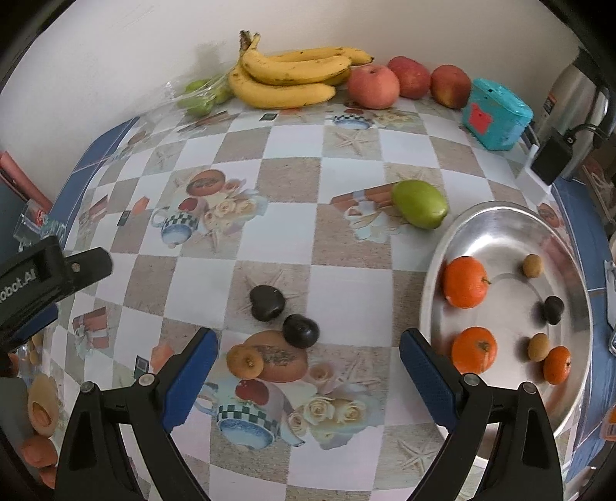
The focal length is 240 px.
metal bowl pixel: (x=435, y=262)
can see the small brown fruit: Yes
